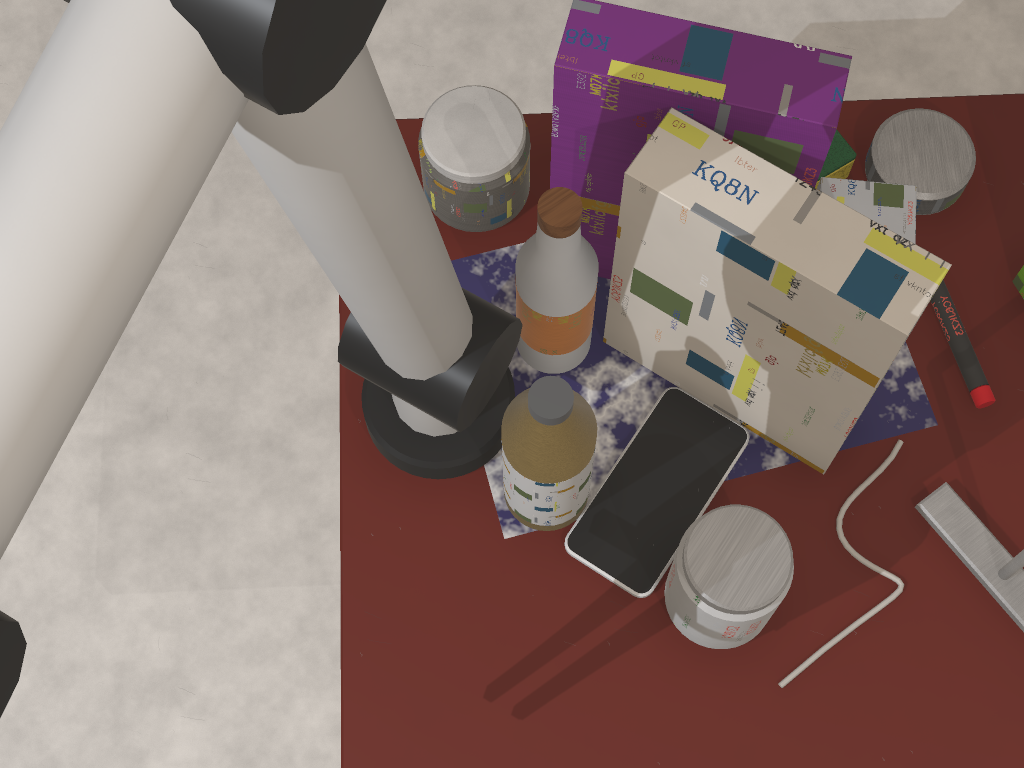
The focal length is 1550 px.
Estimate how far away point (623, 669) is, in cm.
115.7
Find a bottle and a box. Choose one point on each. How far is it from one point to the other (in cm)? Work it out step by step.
Bottle: at (556, 286), depth: about 109.8 cm
Box: at (759, 289), depth: about 101.0 cm
Offset across the image: about 13.0 cm
Depth offset = 109.8 - 101.0 = 8.8 cm
Straight-line distance = sqrt(offset across the image^2 + depth offset^2) = sqrt(13.0^2 + 8.8^2) = 15.7 cm
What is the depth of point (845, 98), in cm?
218.9
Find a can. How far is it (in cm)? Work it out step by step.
Pixel: (923, 157)
Edges: (879, 127), (964, 188)
Size in the image = sqrt((964 - 879)^2 + (188 - 127)^2) = 105 px
Actual size: about 8.5 cm
Depth = focal length * actual size / size in the image = 1550 * 8.5 / 105 = 125.5 cm
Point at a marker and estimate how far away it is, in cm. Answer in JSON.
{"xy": [962, 347], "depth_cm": 123.0}
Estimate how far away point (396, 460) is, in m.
1.191
